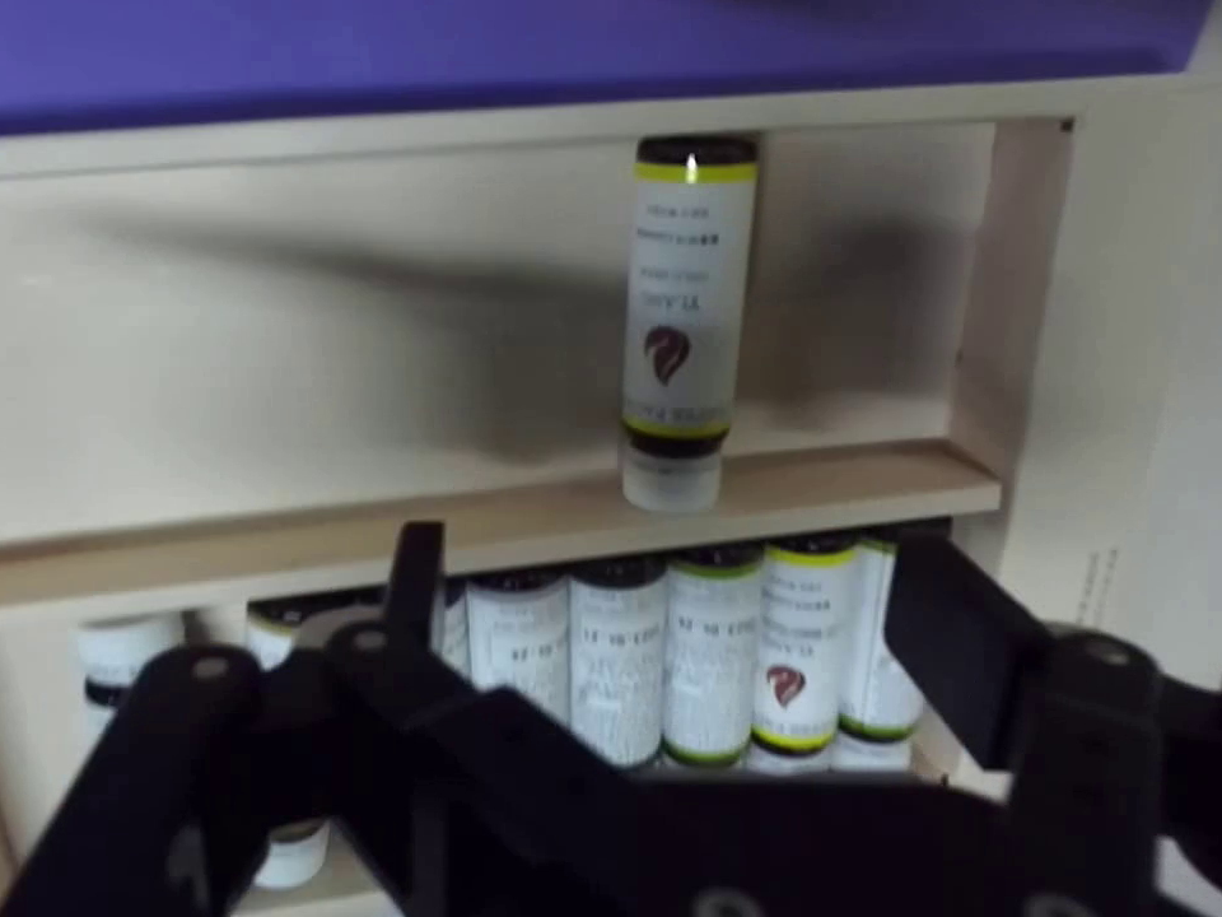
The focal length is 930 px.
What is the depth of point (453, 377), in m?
0.208
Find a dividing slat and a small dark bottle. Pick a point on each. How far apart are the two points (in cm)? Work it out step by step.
Dividing slat: at (190, 562), depth ≈ 20.6 cm
Small dark bottle: at (686, 293), depth ≈ 18.9 cm
Offset across the image ≈ 12.0 cm
Depth offset = 20.6 - 18.9 = 1.7 cm
Total distance = √(offset across the image² + depth offset²) = √(12.0² + 1.7²) = 12.1 cm
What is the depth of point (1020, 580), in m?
0.225
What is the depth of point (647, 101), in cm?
17.6
